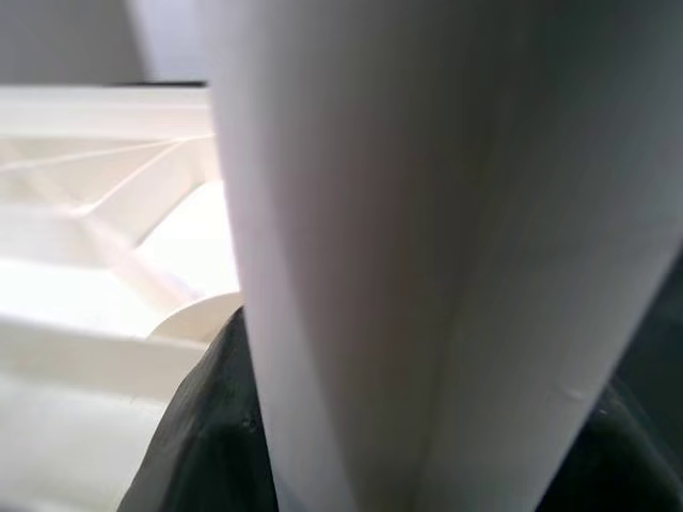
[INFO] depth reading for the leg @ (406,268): 2.0 inches
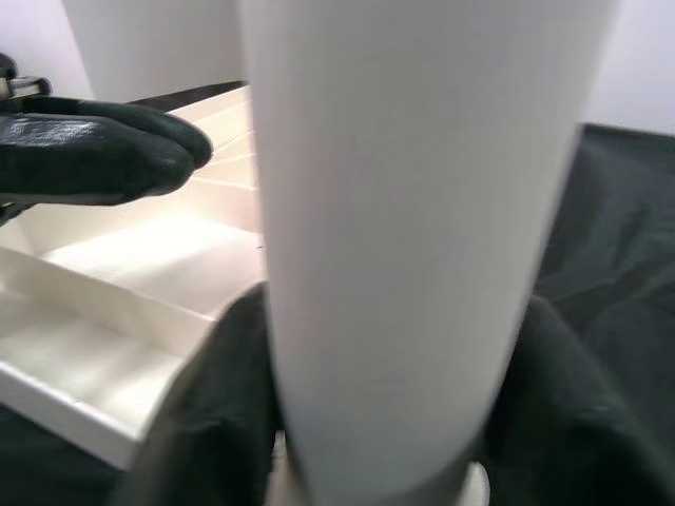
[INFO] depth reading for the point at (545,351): 2.3 inches
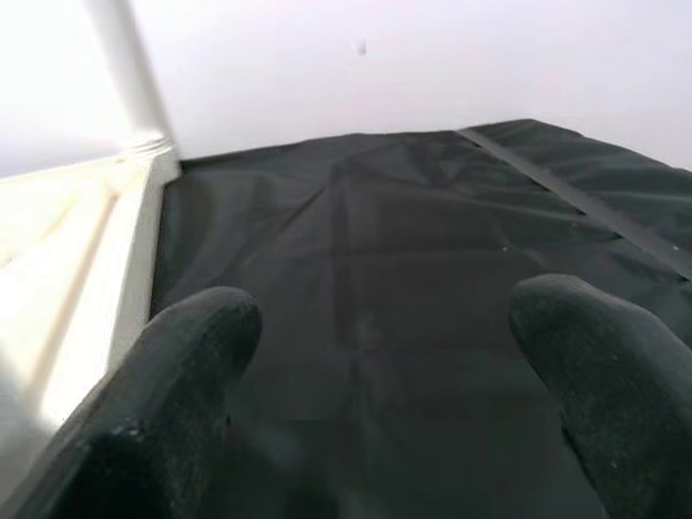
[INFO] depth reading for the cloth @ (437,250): 12.4 inches
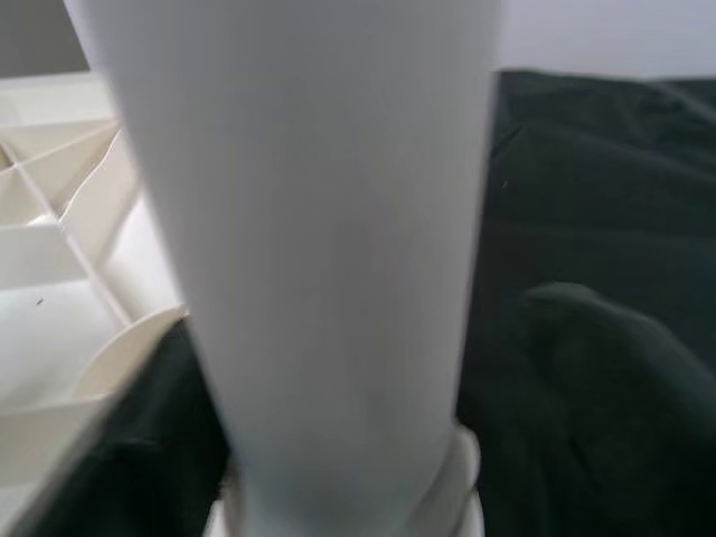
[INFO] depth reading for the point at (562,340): 3.1 inches
